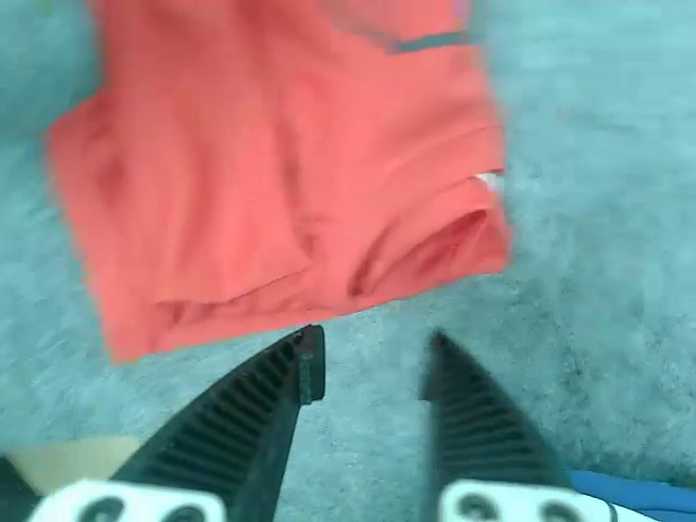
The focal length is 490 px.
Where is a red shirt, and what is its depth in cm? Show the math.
Position in the image: (273, 175)
Opposite edges: (58, 191), (492, 102)
Size in pixels = sqrt((492 - 58)^2 + (191 - 102)^2) = 443 px
Physical size ≈ 18.6 cm
Distance = focal length * physical size / size in pixels = 490 * 18.6 / 443 = 20.6 cm
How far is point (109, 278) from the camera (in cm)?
21.4
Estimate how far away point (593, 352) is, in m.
0.249
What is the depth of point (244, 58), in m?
0.198
